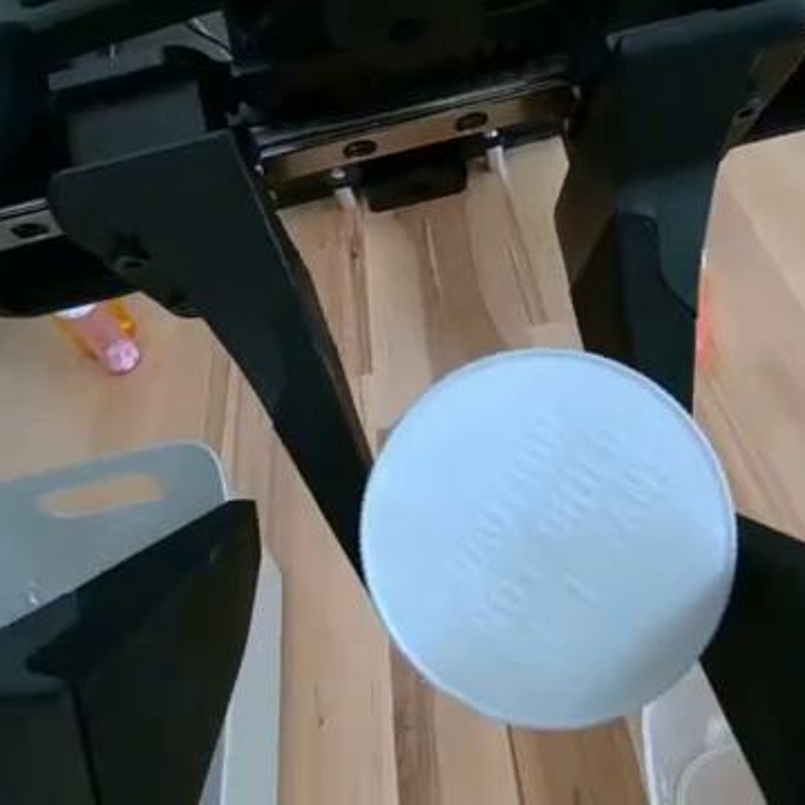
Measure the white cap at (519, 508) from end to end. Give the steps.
True span ≈ 4.4 cm
Edge pixels: (415, 404), (683, 671)
Span in pixels = √((683 - 415)² + (671 - 404)²) = 378 px
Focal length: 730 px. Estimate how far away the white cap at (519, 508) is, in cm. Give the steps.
Distance = focal length · true span / span in pixels = 730 · 4.4 / 378 = 8.5 cm
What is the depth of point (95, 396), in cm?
44.8
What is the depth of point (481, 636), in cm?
8.5
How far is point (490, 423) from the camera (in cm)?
8.6
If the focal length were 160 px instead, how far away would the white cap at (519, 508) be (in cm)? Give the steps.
Distance = focal length · true span / span in pixels = 160 · 4.4 / 378 = 1.9 cm
